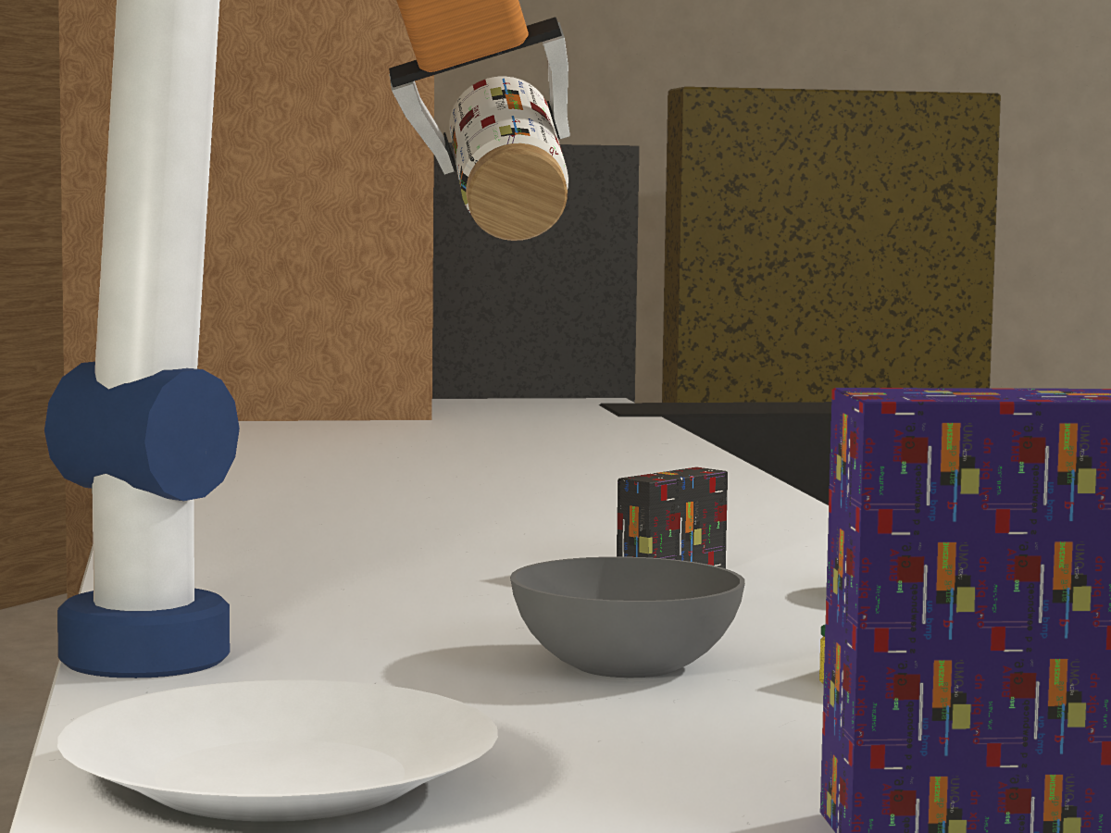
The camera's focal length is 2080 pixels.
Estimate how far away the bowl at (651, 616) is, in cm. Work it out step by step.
Real span ≈ 12.1 cm
Edge pixels: (521, 616), (734, 616)
Span in pixels = 734 − 521 = 213 px
Distance from the camera = focal length × real span / span in pixels = 2080 × 12.1 / 213 = 118.2 cm
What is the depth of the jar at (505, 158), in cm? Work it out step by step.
Real span ≈ 7.2 cm
Edge pixels: (457, 168), (560, 148)
Span in pixels = √((560 − 457)² + (168 − 148)²) = 105 px
Distance from the camera = focal length × real span / span in pixels = 2080 × 7.2 / 105 = 142.6 cm
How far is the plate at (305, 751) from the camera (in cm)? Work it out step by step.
Real span ≈ 19.2 cm
Edge pixels: (60, 751), (486, 751)
Span in pixels = 486 − 60 = 426 px
Distance from the camera = focal length × real span / span in pixels = 2080 × 19.2 / 426 = 93.7 cm
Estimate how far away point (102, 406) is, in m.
1.17
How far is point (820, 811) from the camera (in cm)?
93.7
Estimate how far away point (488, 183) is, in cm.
141.3
